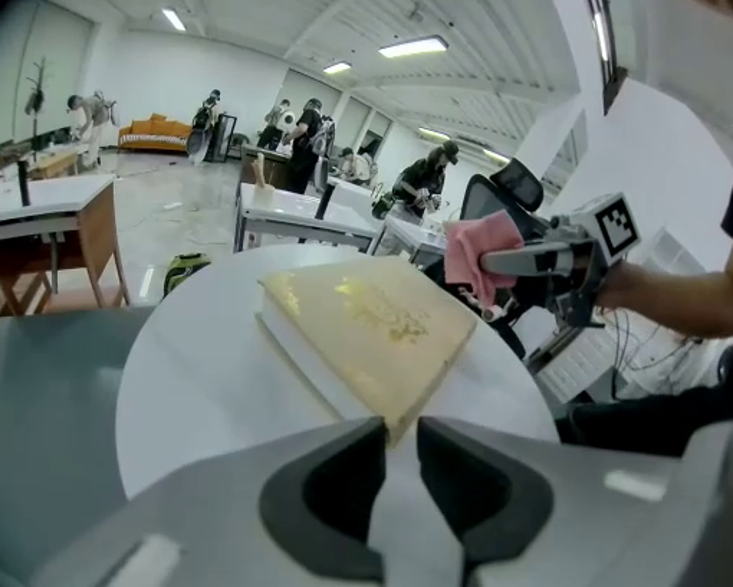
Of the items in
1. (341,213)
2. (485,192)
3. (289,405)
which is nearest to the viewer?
(289,405)

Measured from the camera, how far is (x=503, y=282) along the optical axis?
23.6 centimetres

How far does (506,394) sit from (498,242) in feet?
0.71

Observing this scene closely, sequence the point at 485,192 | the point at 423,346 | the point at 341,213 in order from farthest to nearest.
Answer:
the point at 341,213 > the point at 485,192 > the point at 423,346

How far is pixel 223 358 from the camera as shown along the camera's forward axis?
0.507 ft

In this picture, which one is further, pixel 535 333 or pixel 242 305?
pixel 535 333

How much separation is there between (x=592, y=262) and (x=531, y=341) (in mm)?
1399

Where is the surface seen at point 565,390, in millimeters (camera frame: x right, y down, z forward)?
(1825, 895, 1388)

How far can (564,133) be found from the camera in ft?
3.95

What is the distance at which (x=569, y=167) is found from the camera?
2.44 meters

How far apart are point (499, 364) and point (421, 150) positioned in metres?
6.49

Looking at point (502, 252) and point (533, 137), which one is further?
point (533, 137)

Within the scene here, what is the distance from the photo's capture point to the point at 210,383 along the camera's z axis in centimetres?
13.7

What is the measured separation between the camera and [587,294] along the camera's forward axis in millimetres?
175

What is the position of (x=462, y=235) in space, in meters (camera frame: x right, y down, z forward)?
(0.106, -0.067, 0.226)

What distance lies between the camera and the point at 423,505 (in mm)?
111

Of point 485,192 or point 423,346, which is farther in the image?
point 485,192

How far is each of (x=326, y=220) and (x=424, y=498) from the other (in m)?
1.11

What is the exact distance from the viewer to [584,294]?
0.577 ft

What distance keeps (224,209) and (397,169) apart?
15.425 feet

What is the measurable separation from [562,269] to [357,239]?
112.0 centimetres

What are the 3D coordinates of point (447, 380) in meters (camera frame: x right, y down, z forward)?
(0.097, 0.106, 0.238)

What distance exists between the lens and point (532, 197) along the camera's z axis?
95.7 cm
